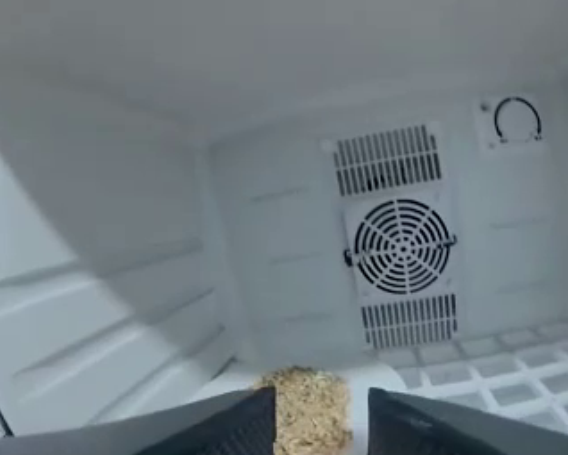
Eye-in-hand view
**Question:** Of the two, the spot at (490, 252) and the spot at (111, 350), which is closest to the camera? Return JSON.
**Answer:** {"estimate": "spot at (111, 350)"}

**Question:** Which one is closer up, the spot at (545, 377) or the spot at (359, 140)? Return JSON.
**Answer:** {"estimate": "spot at (545, 377)"}

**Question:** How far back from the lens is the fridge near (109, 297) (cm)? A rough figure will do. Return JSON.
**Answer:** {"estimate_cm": 15}

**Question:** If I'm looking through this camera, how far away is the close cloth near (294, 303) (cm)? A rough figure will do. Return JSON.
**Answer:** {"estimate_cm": null}

